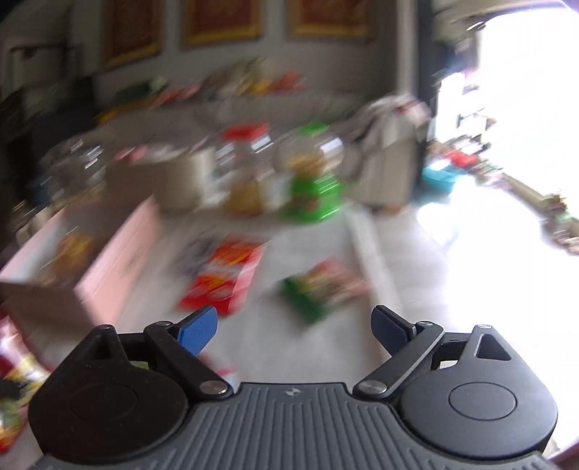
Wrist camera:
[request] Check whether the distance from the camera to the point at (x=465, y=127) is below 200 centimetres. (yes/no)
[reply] No.
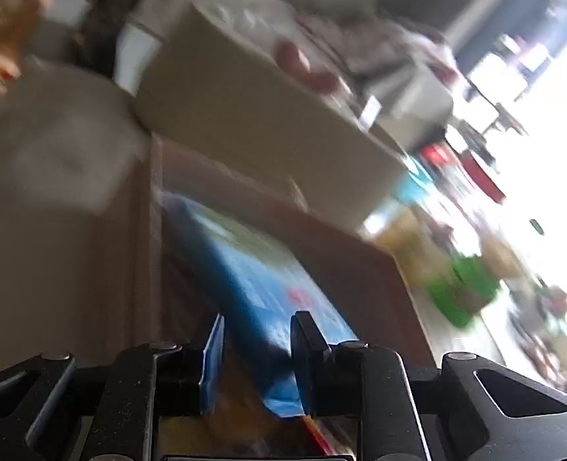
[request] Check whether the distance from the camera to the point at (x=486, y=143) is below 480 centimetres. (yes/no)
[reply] Yes.
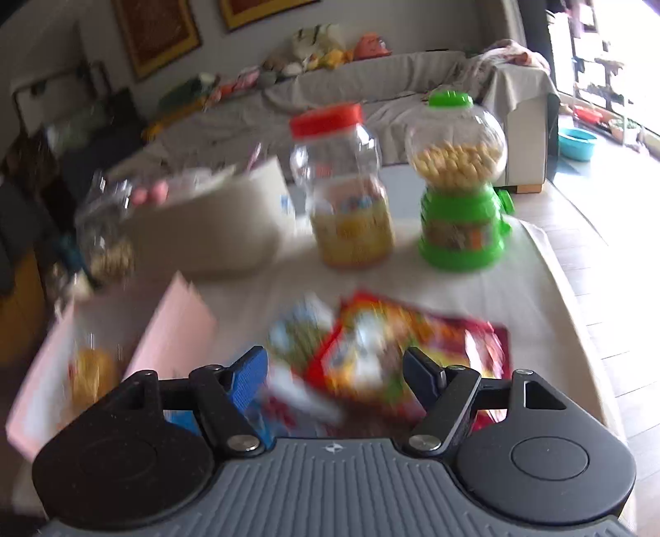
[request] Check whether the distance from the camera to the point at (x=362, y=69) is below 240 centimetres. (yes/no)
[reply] Yes.
